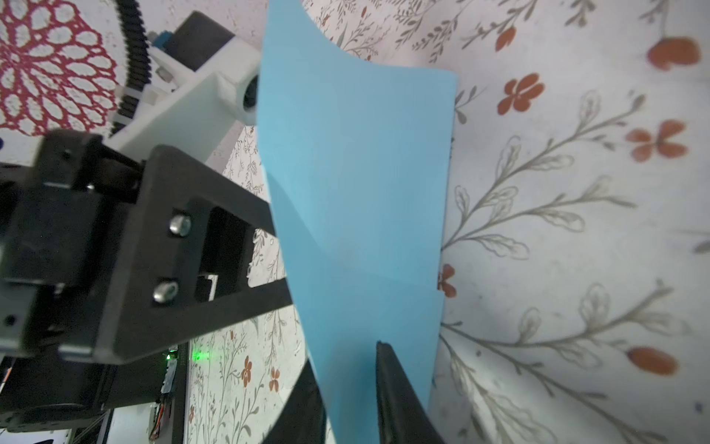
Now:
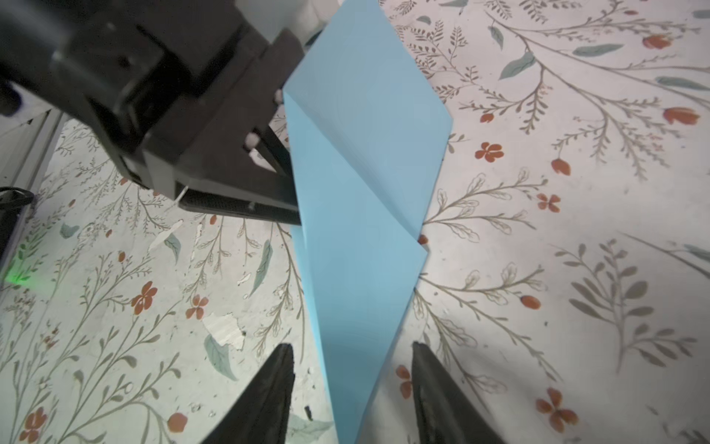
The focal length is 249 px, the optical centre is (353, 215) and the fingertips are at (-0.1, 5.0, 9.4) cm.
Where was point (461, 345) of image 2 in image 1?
[530, 440]
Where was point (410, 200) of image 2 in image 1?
[417, 226]
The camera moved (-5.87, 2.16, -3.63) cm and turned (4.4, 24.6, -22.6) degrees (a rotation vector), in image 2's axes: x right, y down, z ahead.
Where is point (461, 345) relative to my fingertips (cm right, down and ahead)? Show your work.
Match in image 1: (530, 440)
Lens distortion: small
Without the rotation = (530, 440) rotated by (-4.4, -24.6, 22.6) degrees = (318, 477)
Shift in x = 318 − 461 = -143 px
Pixels from centre = 318 − 353 = -35 px
Depth = (focal length × move right − pixels from centre × move ahead) / shift = (249 × (-5.87) − (-35) × (-3.63)) / (-143) = (-1461.63 − 127.05) / (-143) = -1588.68 / (-143) = 11.1 cm
Right of the camera ≈ 4.8 cm
Down from the camera ≈ 5.4 cm
Offset = (right, down, depth) − fingertips = (4.8, 5.4, 11.1) − (-0.1, 5.0, 9.4) = (4.9, 0.4, 1.7) cm
Between the fingers? maybe
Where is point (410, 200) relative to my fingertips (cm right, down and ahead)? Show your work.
Match in image 1: (417, 226)
Lens distortion: small
Without the rotation = (417, 226) rotated by (-4.4, -24.6, 22.6) degrees = (298, 247)
Shift in x = 298 − 410 = -112 px
Pixels from centre = 298 − 353 = -55 px
Depth = (focal length × move right − pixels from centre × move ahead) / shift = (249 × (-5.87) − (-55) × (-3.63)) / (-112) = (-1461.63 − 199.65) / (-112) = -1661.28 / (-112) = 14.8 cm
Right of the camera = (x − centre x) × depth / focal length = (410 − 353) × 14.8 / 249 = 3.4 cm
Down from the camera = (y − centre y) × depth / focal length = (200 − 215) × 14.8 / 249 = -0.9 cm
Offset = (right, down, depth) − fingertips = (3.4, -0.9, 14.8) − (-0.1, 5.0, 9.4) = (3.5, -5.9, 5.4) cm
Between the fingers? no
